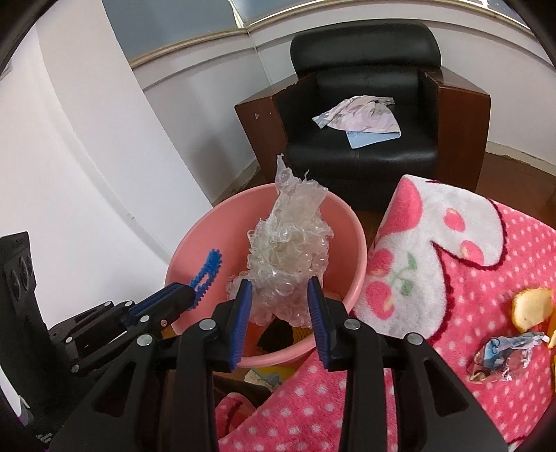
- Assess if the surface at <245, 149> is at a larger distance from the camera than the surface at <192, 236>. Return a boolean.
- True
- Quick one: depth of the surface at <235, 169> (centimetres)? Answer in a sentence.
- The distance from the camera to the surface at <235, 169> is 129.0 cm.
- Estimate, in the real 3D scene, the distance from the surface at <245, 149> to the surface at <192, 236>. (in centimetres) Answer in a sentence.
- The direct distance between the surface at <245, 149> and the surface at <192, 236> works out to 116.8 cm.
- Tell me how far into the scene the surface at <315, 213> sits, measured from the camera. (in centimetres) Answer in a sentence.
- The surface at <315, 213> sits 12.3 cm from the camera.
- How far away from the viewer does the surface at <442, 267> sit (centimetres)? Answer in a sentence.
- As far as I can tell, the surface at <442, 267> is 16.1 cm from the camera.
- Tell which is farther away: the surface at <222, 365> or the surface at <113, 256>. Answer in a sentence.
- Given the surface at <222, 365> and the surface at <113, 256>, the farther one from the lens is the surface at <113, 256>.
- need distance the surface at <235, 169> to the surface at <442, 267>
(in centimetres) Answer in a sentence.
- The estimated distance from the surface at <442, 267> to the surface at <235, 169> is 127.4 cm.
